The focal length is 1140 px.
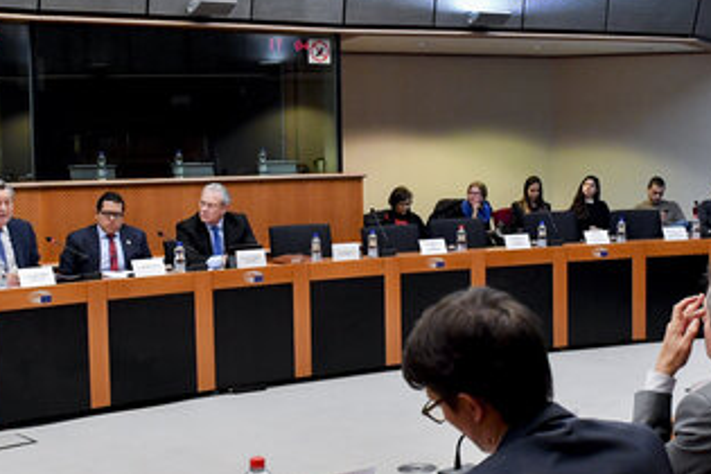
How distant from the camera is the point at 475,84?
1288cm

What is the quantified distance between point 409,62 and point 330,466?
7.52 metres

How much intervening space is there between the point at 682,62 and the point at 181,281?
7274 millimetres

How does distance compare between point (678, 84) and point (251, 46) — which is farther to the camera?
point (678, 84)

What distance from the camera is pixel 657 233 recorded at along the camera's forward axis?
8899mm

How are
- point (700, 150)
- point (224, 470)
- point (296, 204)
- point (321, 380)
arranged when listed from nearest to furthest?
point (224, 470) < point (321, 380) < point (296, 204) < point (700, 150)

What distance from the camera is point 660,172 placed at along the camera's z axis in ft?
41.0

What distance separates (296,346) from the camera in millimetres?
7531

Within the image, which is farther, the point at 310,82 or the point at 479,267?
the point at 310,82

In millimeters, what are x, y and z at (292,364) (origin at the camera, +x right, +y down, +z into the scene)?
(-392, 823, 7524)

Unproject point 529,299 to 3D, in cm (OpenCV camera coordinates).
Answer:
(126, 45, 820)

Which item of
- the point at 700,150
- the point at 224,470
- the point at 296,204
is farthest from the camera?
the point at 700,150

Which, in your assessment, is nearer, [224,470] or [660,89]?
[224,470]

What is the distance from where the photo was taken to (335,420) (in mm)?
6558

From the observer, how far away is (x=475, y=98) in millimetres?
12894

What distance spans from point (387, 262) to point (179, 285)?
4.76 ft

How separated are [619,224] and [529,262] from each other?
105 cm

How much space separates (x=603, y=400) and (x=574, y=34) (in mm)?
5032

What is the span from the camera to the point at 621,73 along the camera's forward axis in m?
12.8

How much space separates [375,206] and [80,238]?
18.0 ft

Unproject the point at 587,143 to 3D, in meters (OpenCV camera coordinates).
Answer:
(2.71, -1.09, 13.11)

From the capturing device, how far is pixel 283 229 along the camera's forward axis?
8456 mm

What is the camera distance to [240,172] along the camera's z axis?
10.2 meters
